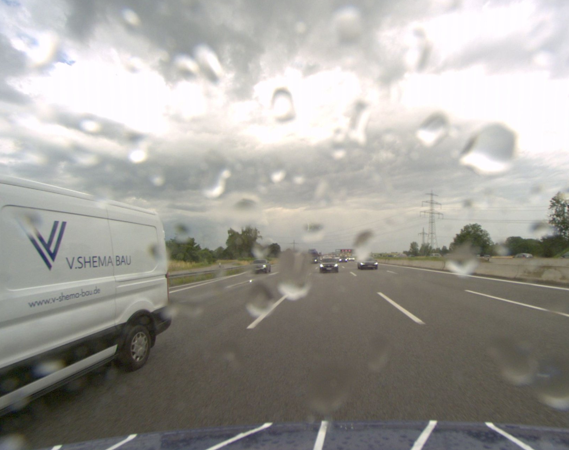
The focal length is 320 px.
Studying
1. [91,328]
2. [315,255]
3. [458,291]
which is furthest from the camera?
[315,255]

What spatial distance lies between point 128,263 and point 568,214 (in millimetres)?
96676

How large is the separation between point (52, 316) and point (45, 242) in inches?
28.9

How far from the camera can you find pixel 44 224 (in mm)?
3565

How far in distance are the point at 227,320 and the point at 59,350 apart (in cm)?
562

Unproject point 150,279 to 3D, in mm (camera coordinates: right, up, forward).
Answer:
(-2055, -885, 5316)

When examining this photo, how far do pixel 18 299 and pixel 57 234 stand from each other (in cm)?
78

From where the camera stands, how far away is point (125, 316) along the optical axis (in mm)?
4534

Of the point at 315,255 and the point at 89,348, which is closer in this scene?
the point at 89,348

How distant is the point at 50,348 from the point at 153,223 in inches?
103

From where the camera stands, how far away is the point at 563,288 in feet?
38.4

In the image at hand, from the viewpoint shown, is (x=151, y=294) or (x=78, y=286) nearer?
(x=78, y=286)

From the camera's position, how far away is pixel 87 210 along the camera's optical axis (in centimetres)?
422

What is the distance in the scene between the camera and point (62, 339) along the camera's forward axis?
3.51 meters

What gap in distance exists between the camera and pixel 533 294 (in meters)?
10.5

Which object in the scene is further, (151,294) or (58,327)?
(151,294)

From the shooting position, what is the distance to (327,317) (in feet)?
27.5

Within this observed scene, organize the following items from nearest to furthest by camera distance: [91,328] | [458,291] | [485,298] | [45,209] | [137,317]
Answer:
[45,209] < [91,328] < [137,317] < [485,298] < [458,291]

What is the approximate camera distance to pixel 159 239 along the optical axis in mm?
5663

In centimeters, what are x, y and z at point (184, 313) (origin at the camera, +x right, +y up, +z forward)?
(-310, -285, 1050)

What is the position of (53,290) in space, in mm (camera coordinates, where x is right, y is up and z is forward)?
(-2282, -677, 3514)

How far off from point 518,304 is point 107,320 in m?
10.5

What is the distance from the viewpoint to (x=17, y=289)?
315 centimetres
